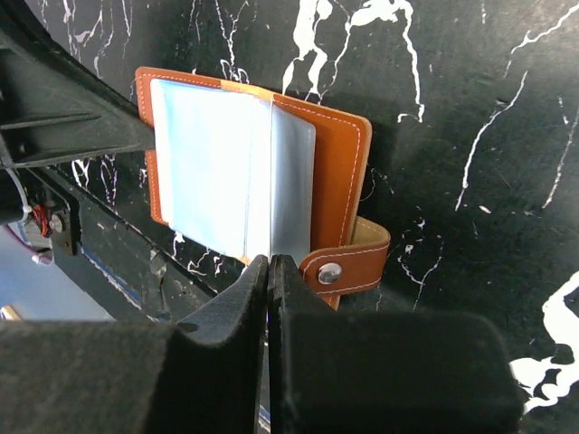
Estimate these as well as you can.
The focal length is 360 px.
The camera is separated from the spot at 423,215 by 0.153 m.
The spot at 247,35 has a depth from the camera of 0.177 m.
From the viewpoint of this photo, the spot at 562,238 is 0.127 m away.
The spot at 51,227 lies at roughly 0.361 m from the camera.
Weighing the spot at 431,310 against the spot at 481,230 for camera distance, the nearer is the spot at 481,230.
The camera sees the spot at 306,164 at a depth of 0.158 m.
